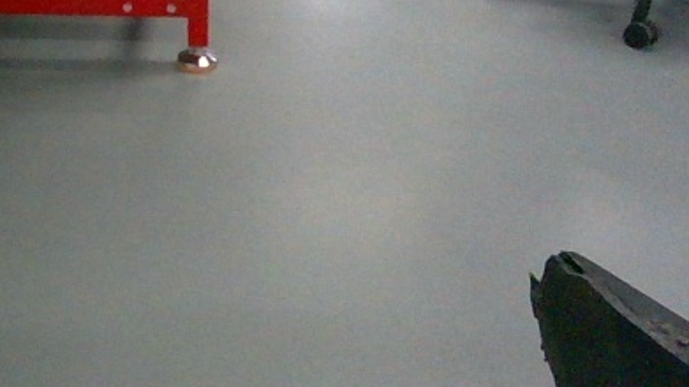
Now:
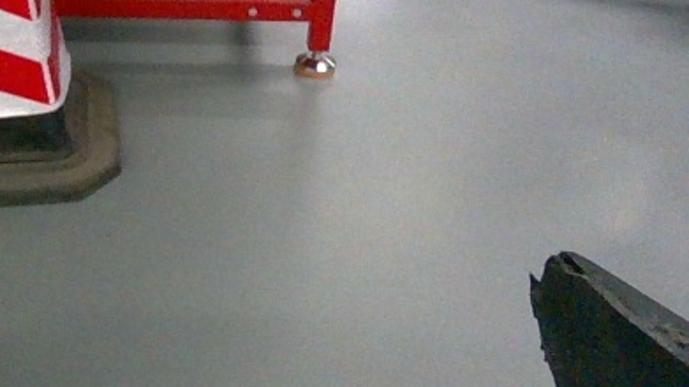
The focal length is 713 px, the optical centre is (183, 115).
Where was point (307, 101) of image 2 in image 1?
[183, 96]
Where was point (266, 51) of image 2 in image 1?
[150, 47]
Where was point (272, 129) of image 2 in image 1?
[137, 124]
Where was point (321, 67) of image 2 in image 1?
[203, 63]
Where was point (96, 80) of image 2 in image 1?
out of view
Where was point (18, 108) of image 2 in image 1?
out of view
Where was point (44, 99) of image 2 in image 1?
out of view
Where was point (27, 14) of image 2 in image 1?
out of view
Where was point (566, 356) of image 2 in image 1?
on the gripper
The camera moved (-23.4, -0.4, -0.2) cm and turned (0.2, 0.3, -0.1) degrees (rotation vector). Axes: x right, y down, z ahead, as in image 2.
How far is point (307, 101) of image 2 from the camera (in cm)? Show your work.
Same point in image 1: (183, 96)
Lens distortion: small
With the camera's turn undone = (183, 96) rotated by (-0.2, -0.3, 0.1) degrees = (179, 98)
Disparity in x = 179 − 307 = -128 px
Pixels from centre = 179 − 183 = -4 px
Depth = (focal length × move right − pixels from centre × move ahead) / disparity = (713 × (-23.4) − (-4) × (-0.2)) / (-128) = (-16684.2 − 0.8) / (-128) = -16685 / (-128) = 130.4 cm
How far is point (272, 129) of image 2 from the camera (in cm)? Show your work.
Same point in image 1: (137, 124)
Lens distortion: small
With the camera's turn undone = (137, 124) rotated by (-0.2, -0.3, 0.1) degrees = (133, 126)
Disparity in x = 133 − 272 = -139 px
Pixels from centre = 133 − 183 = -50 px
Depth = (focal length × move right − pixels from centre × move ahead) / disparity = (713 × (-23.4) − (-50) × (-0.2)) / (-139) = (-16684.2 − 10) / (-139) = -16694.2 / (-139) = 120.1 cm
